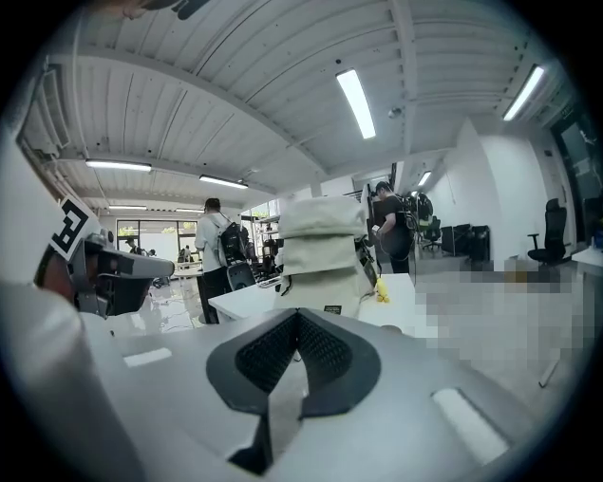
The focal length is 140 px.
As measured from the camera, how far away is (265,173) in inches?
132.17

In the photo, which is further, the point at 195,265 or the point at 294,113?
the point at 195,265

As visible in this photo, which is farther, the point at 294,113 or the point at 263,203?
the point at 263,203

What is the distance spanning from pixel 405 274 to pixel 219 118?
2738 mm

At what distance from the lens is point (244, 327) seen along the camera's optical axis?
67 millimetres

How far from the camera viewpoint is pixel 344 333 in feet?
0.215

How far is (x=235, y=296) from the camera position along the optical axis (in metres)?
0.626

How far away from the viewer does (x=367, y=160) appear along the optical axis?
9.868 feet

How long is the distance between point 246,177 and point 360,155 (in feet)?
9.570

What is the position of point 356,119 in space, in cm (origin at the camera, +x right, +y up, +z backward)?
(71.0, 155.9, -142.3)

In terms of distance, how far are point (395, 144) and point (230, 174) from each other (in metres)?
3.927

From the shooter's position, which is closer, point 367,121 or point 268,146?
point 367,121

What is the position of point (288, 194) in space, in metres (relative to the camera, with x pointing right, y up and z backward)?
(-0.405, 1.438, -4.215)

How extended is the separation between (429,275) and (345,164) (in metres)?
3.200

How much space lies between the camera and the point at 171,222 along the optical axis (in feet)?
12.910

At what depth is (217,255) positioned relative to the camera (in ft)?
4.740

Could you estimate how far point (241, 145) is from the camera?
221.5 cm

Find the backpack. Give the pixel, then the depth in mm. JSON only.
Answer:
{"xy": [325, 249], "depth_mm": 421}
